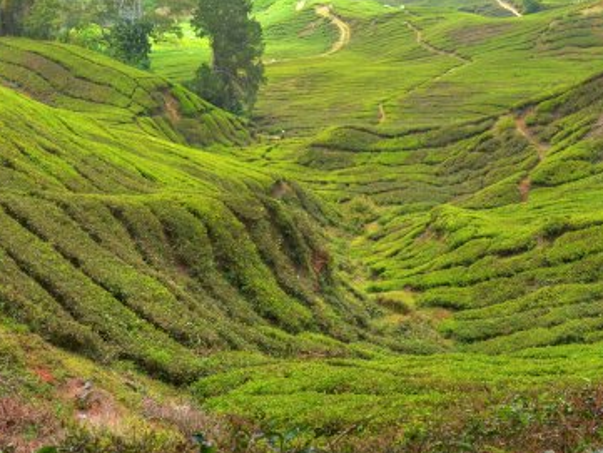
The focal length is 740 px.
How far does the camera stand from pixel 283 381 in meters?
20.6

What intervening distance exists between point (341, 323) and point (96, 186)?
1434cm

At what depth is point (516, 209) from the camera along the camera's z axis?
5335 centimetres

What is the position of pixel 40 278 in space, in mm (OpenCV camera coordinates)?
(-7575, 1491, 21744)

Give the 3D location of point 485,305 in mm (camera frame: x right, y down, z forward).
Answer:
(9335, 3967, 37556)

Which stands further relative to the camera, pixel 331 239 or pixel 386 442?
pixel 331 239

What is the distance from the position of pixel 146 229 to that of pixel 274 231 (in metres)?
7.39

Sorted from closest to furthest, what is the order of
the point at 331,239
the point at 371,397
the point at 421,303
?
the point at 371,397
the point at 421,303
the point at 331,239

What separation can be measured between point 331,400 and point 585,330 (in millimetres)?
15911

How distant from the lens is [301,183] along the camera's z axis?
68.9m

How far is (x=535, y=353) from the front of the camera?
1140 inches

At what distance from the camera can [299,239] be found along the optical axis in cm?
3607

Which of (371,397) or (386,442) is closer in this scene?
(386,442)

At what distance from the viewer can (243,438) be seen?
754cm

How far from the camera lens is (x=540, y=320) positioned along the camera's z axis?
33.1 m

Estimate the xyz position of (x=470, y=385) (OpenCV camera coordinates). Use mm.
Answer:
(4623, 4329, 20387)

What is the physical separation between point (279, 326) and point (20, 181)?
12.8 m

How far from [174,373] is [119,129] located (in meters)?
44.3

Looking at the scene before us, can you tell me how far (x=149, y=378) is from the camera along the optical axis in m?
20.0

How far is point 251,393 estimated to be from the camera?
19.6m

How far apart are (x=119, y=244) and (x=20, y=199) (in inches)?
149

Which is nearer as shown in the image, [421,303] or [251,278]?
[251,278]

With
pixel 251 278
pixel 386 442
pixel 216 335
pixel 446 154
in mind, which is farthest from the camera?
pixel 446 154
